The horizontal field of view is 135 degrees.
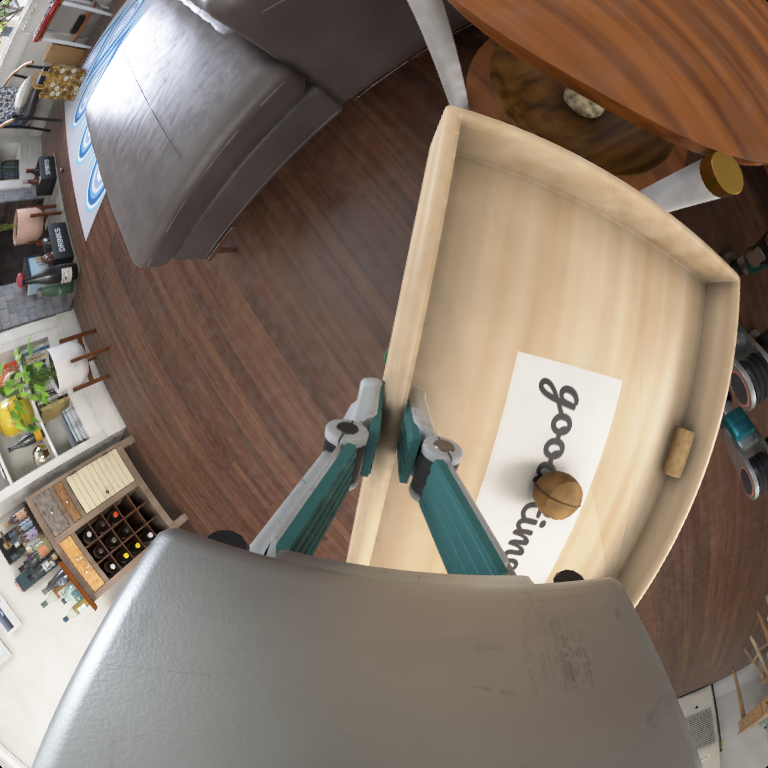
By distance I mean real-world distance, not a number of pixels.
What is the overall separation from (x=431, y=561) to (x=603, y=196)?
11.37 inches

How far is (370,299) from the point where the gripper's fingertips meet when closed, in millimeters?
816

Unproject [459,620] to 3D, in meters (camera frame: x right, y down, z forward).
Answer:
(0.012, 0.037, 0.041)

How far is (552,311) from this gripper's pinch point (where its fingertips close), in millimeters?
127

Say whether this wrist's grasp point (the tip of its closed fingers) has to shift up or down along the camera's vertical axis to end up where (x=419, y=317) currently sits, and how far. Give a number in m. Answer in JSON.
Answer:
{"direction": "up", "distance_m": 0.047}

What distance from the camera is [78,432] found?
147.6 cm

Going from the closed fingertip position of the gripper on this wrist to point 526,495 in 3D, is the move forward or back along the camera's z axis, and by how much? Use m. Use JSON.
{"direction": "forward", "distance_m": 0.042}

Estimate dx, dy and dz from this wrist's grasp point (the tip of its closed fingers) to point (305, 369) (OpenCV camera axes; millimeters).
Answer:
(-272, -66, 926)

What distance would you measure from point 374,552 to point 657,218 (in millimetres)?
316

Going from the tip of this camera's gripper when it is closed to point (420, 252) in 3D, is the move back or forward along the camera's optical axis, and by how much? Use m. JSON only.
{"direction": "back", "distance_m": 0.027}

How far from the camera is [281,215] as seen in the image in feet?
3.072

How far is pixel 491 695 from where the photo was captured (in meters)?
0.029

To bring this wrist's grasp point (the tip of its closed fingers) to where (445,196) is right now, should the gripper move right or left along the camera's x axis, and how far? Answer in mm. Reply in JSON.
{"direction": "right", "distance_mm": 27}

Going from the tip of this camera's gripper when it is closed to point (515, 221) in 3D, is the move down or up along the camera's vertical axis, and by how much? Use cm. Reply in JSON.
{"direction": "up", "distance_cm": 12.1}

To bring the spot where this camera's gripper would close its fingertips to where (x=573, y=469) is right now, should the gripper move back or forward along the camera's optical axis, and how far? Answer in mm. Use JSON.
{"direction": "forward", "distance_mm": 41}

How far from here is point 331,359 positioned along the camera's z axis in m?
1.051

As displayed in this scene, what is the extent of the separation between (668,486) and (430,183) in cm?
33.0

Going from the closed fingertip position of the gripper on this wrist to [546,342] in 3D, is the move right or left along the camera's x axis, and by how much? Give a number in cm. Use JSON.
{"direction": "right", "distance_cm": 10.4}

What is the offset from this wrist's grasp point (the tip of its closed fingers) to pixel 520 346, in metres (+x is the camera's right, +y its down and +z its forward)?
(0.084, -0.040, 0.023)

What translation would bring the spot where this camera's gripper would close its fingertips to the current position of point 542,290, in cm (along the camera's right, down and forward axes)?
(10.0, -7.7, 1.8)
